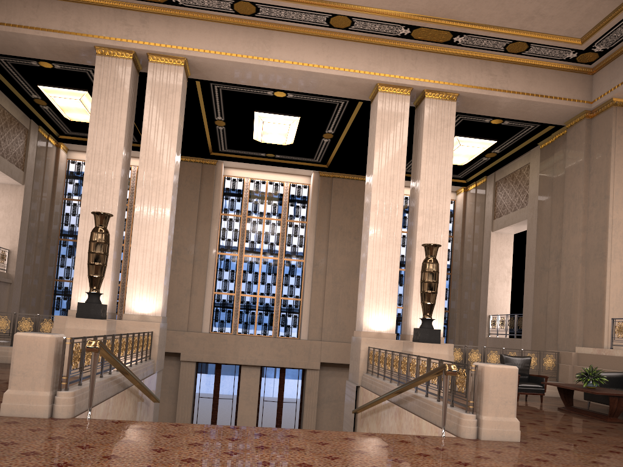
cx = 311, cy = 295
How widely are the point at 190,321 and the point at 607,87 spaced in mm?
12846

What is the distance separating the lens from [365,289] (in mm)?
11122

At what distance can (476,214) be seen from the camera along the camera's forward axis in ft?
58.1

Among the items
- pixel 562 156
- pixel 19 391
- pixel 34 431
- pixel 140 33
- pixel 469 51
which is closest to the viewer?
pixel 34 431

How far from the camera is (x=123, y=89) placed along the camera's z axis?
10731 millimetres

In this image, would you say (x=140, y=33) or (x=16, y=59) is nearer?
(x=140, y=33)

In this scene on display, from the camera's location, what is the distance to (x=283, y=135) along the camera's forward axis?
1473 centimetres

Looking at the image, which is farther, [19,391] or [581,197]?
[581,197]

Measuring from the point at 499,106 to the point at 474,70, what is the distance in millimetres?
1083

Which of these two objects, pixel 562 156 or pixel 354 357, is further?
pixel 562 156

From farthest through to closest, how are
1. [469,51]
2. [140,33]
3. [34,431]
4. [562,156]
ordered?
[562,156]
[469,51]
[140,33]
[34,431]

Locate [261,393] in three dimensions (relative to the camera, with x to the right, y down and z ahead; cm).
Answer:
(-163, 324, 1760)

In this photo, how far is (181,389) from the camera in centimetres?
1681

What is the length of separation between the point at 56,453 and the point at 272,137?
486 inches

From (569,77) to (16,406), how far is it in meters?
12.3

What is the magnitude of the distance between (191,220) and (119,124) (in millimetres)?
6773

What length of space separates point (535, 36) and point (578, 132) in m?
2.58

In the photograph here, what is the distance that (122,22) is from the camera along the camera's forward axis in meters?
10.6

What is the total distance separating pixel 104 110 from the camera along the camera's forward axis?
35.0ft

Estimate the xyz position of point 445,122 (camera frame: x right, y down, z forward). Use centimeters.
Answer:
(288, -372, 1154)

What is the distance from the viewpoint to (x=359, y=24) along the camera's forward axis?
10.8 m

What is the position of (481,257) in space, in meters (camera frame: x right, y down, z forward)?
(5.42, -1.20, 17.09)

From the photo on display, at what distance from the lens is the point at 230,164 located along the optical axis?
58.8 feet
